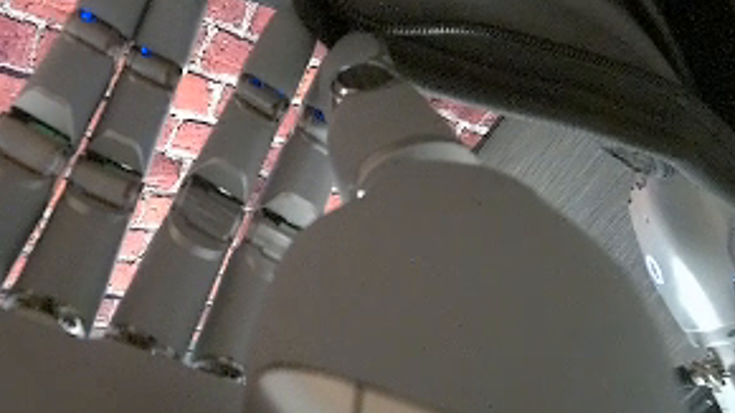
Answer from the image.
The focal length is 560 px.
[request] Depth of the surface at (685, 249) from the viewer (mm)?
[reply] ~431mm
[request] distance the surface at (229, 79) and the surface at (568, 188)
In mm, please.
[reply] ~1707mm
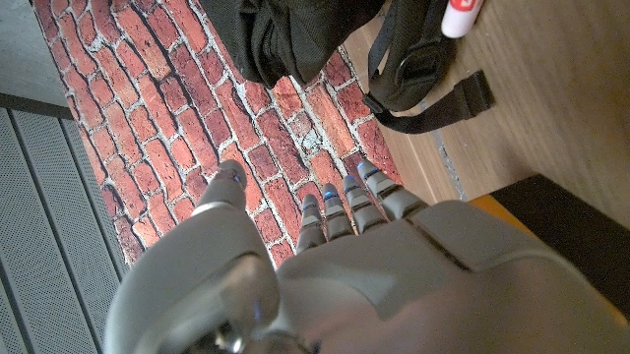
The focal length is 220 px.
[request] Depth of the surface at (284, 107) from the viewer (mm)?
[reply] ~568mm
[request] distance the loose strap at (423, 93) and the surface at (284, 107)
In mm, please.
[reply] ~420mm
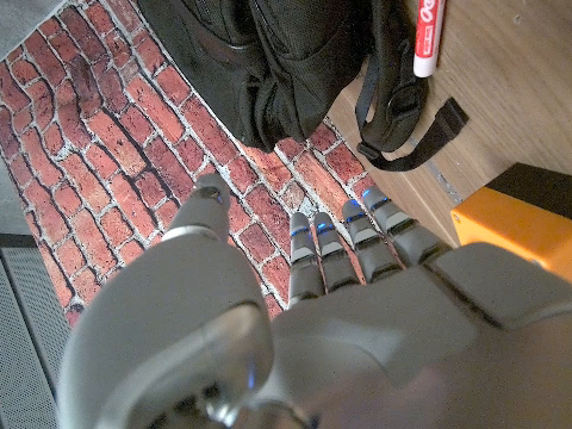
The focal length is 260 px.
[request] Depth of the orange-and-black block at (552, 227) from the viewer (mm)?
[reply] ~147mm
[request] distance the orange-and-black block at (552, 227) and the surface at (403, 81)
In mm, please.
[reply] ~151mm
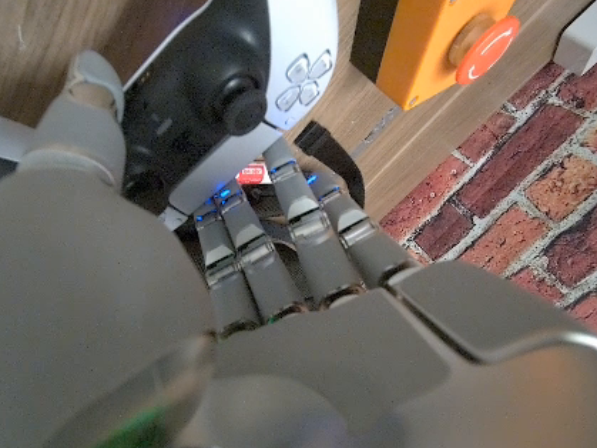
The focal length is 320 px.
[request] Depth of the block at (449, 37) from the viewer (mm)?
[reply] ~216mm
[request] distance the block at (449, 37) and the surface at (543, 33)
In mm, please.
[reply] ~352mm
